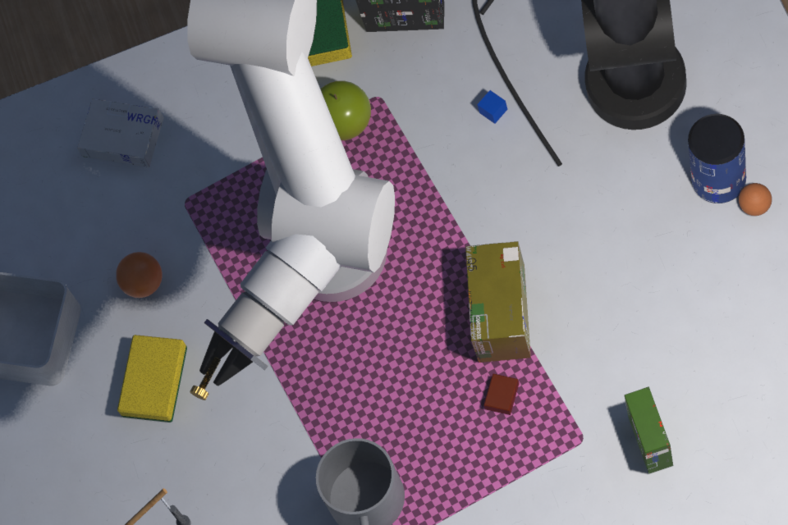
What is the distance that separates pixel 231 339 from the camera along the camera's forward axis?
2635mm

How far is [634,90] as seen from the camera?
3022 mm

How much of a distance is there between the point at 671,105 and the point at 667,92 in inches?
0.68

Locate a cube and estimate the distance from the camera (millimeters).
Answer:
(492, 107), 3081 millimeters

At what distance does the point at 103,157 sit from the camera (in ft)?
10.338

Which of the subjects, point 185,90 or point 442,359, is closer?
point 442,359

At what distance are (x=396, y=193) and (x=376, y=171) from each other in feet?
0.135

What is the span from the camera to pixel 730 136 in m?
2.912

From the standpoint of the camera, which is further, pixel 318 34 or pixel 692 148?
pixel 318 34

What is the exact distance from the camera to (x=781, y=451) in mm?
2885

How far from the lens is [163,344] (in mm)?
3025

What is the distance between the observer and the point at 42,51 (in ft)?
12.902

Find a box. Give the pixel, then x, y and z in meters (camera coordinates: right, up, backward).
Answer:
(497,302), at (0.122, -0.047, -2.924)

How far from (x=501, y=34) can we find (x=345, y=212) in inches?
24.47

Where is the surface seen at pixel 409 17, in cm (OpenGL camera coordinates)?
(1.9, 30.9, -313.4)

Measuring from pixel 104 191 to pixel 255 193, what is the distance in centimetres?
19.6

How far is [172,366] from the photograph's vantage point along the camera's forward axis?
118.61 inches

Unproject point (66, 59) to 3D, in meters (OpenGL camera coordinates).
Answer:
(-0.517, 0.321, -3.921)
